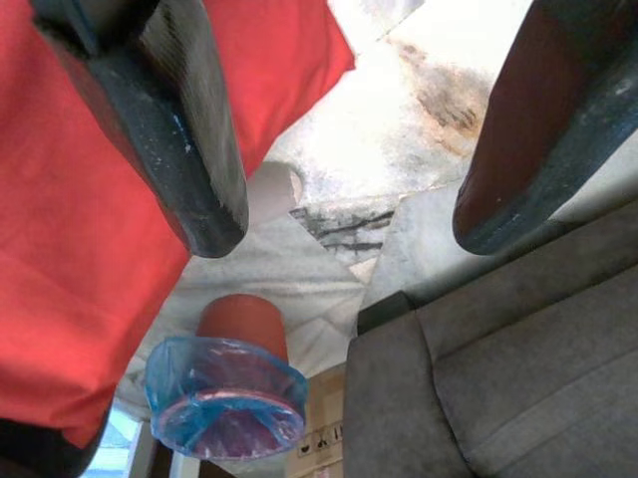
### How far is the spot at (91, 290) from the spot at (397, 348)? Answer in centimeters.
59.5 centimeters

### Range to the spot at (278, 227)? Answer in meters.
0.773 meters

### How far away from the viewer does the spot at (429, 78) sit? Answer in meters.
0.612 meters

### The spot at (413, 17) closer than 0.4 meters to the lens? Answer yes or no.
no

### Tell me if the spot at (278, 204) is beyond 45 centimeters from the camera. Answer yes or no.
yes

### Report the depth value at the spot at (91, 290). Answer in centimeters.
34.4 centimeters

